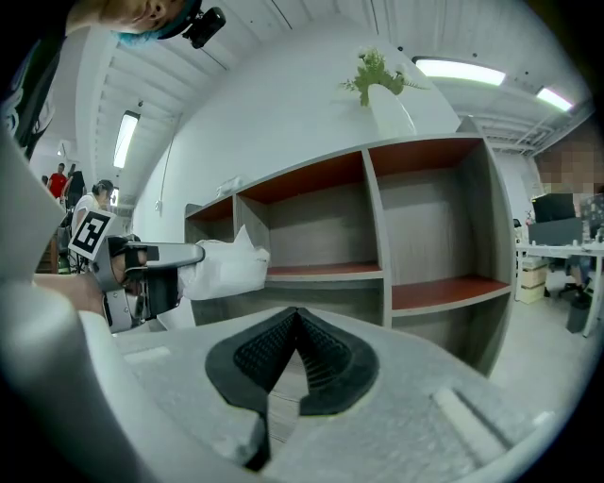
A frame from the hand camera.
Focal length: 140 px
Q1. What's the extra depth of point (244, 221) beyond point (182, 291)? I need it in inches.
A1. roughly 7.6 inches

Q2. Distance of point (188, 155) from the lens? I need it in inches.
A2. roughly 30.5 inches

Q3. For my depth test, please say which of point (222, 157) and point (351, 181) is the farther object.
A3. point (222, 157)

Q4. depth of point (349, 255)
I need it in inches.
A4. roughly 13.5 inches

Q5. Now find how far point (222, 157) is from point (349, 255). I need it in inches.
A5. roughly 27.5 inches

Q6. Using depth, how far is point (229, 174) from point (182, 291)? I need it in inches.
A6. roughly 21.2 inches

